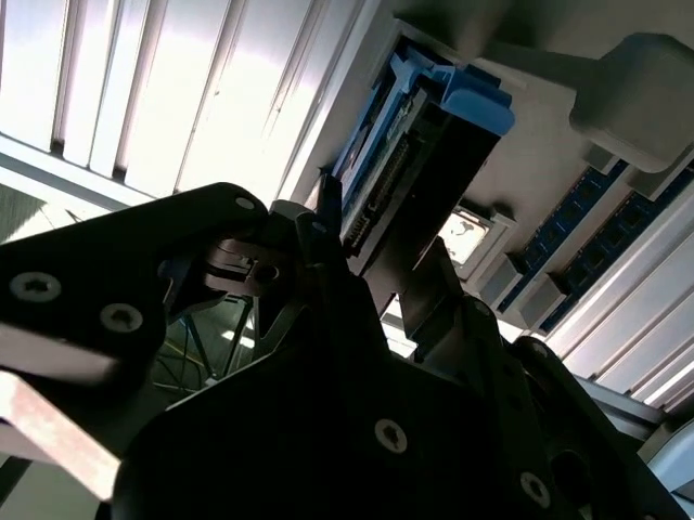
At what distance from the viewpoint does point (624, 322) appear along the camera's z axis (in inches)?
12.92

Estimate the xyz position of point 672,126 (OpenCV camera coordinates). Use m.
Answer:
(0.088, -0.036, 0.114)

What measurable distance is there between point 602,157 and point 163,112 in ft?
0.852

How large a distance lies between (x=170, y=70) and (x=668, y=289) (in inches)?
14.56

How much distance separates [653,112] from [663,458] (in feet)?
1.232

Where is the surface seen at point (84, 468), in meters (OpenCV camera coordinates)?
(-0.039, 0.031, 0.063)

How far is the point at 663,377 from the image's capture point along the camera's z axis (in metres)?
0.355

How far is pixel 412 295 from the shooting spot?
136 millimetres

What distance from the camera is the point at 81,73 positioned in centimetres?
24.8

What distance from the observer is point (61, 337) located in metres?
0.061

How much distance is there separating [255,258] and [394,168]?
0.143ft

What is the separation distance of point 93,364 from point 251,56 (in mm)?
222

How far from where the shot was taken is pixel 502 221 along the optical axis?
0.885 ft

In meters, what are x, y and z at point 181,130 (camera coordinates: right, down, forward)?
(-0.101, -0.079, 0.264)

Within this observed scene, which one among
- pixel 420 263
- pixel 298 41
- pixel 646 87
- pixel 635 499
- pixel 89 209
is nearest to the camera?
pixel 635 499

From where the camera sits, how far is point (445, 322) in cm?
12.2

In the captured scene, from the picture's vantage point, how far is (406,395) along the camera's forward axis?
0.073m

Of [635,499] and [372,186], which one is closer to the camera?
[635,499]

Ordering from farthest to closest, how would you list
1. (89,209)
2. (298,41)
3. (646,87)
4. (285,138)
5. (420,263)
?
(89,209) → (285,138) → (298,41) → (420,263) → (646,87)

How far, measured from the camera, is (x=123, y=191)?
0.930 ft

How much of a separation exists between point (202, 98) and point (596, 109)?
21.4 centimetres

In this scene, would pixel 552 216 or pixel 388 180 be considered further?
pixel 552 216

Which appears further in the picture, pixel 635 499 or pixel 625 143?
pixel 625 143
